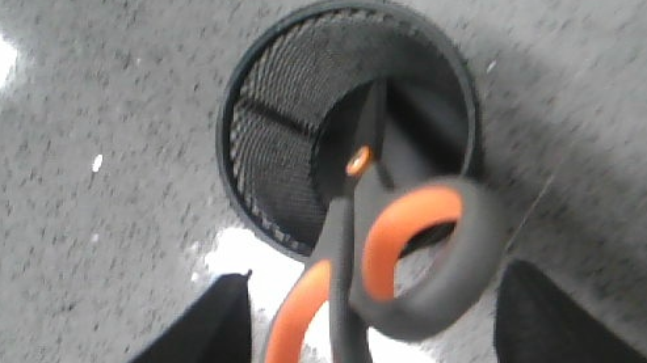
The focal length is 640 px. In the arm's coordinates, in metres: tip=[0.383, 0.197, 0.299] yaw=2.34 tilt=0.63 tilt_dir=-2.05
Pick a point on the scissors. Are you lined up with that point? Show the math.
Scissors: pixel (374, 219)
Spot straight below the gripper: (388, 312)
Error right in the picture ≈ -0.007 m
Error up in the picture ≈ 0.020 m
Picture right, in the arm's axes = (cos(yaw), sin(yaw)) = (cos(2.34), sin(2.34)) = (-0.696, 0.718)
Picture up, in the arm's axes = (-sin(yaw), cos(yaw)) = (-0.718, -0.696)
Move = error right × picture right + error up × picture up = -0.007 × (-0.696, 0.718) + 0.020 × (-0.718, -0.696) = (-0.009, -0.019) m
Goal = tip + move = (0.383, 0.197) + (-0.009, -0.019) = (0.374, 0.178) m
Distance to move = √((-0.009)² + (-0.019)²) = 0.021 m
Lined up (within 0.02 m)? 0.021 ≥ 0.02, so no
